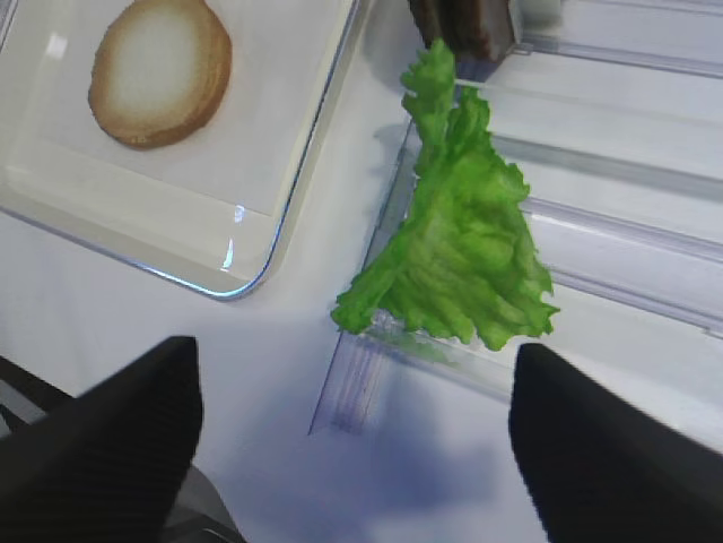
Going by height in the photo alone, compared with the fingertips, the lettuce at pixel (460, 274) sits higher.
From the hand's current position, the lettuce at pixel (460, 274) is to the right.
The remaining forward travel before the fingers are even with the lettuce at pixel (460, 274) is 0.087 m.
